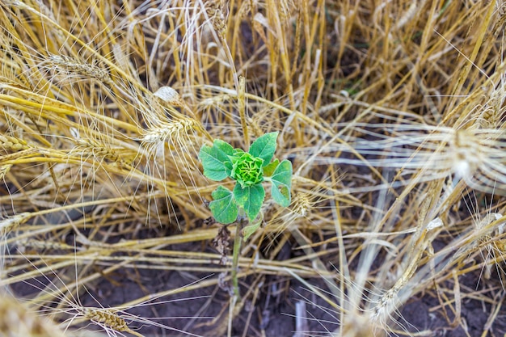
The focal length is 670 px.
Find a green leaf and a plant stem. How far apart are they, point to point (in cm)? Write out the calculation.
Green leaf: at (282, 183), depth ≈ 71.9 cm
Plant stem: at (238, 252), depth ≈ 80.9 cm
Difference across the image ≈ 9.9 cm
Depth difference = 80.9 - 71.9 = 9.0 cm
Straight-line distance = √(difference across the image² + depth difference²) = √(9.9² + 9.0²) = 13.4 cm
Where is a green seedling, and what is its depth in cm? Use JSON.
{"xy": [246, 186], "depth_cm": 72.2}
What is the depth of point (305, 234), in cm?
100.7
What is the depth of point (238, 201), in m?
0.715
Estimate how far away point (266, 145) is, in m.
0.739
